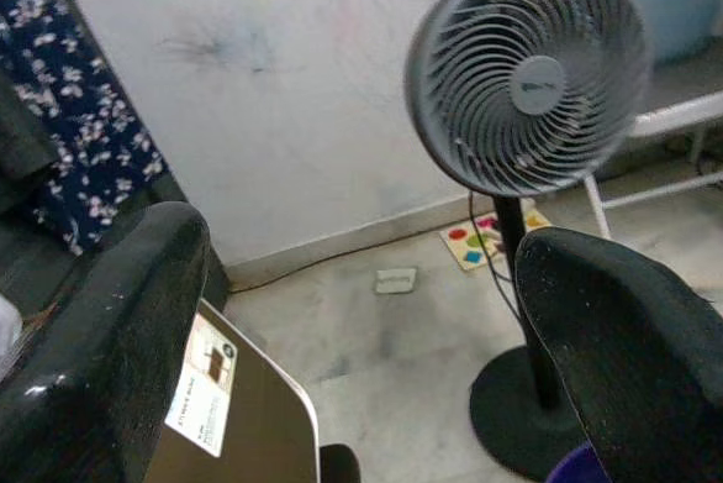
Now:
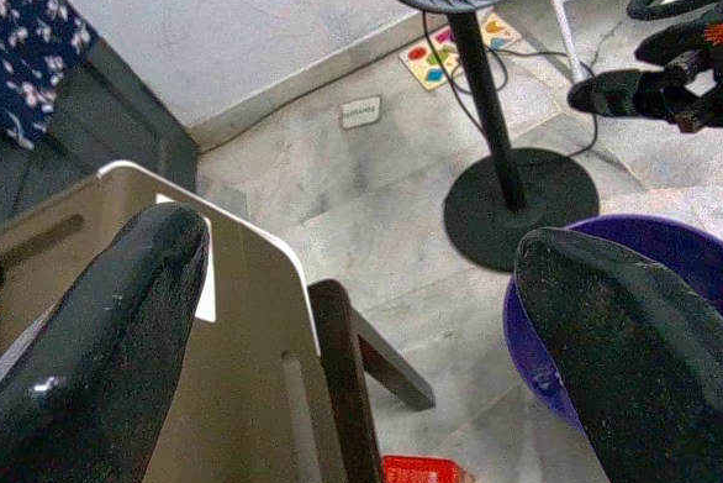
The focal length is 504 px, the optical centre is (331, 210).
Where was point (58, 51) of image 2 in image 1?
[130, 175]
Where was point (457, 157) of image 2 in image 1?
[488, 342]
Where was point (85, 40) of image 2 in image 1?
[156, 170]
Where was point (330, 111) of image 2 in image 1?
[365, 275]
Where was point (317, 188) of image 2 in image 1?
[341, 348]
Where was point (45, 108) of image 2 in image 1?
[103, 221]
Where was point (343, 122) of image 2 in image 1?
[377, 287]
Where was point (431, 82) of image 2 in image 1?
[468, 262]
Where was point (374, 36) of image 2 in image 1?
[419, 212]
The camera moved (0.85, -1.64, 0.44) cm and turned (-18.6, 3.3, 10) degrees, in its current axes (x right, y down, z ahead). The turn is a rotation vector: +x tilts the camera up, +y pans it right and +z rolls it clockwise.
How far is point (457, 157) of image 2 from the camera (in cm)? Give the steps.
Match in image 1: (488, 342)
Lens distortion: small
Without the rotation = (488, 342) rotated by (18.6, -3.3, -10) degrees = (459, 150)
Parallax in y = 150 − 157 = -7 px, too small to triangulate
Depth ≈ 113.2 cm
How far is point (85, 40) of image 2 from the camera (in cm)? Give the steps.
Match in image 1: (156, 170)
Lens distortion: small
Without the rotation = (156, 170) rotated by (18.6, -3.3, -10) degrees = (88, 31)
Parallax in y = 31 − 40 = -9 px, too small to triangulate
Depth ≈ 103.4 cm
